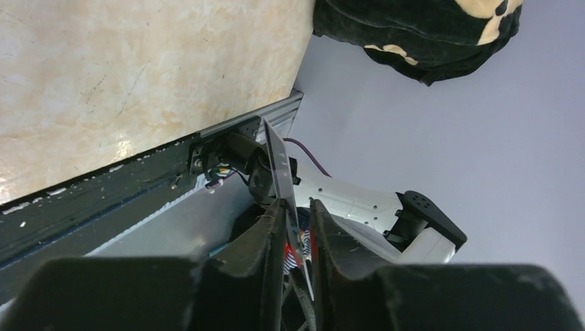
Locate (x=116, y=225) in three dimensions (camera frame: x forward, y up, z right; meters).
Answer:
(0.393, -0.080, -0.241)

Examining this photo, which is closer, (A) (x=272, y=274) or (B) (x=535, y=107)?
(A) (x=272, y=274)

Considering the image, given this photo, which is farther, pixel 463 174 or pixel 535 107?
pixel 463 174

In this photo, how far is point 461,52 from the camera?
52.6 centimetres

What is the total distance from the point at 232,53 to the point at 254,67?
80 millimetres

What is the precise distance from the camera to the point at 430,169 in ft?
2.362

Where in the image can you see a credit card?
(274, 155)

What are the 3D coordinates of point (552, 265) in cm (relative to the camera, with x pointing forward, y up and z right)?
(67.4, -23.0, 58.5)

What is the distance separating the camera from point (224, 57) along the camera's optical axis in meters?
0.421

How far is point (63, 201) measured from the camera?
0.304m

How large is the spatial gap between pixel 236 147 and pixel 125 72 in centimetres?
24.6

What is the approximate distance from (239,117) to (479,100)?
49.6 centimetres

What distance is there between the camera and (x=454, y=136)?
0.667 metres

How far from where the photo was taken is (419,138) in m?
0.705

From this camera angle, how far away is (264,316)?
61mm

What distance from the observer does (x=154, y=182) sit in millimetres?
420

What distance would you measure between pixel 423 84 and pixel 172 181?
0.552 metres

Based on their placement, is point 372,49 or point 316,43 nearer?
point 372,49
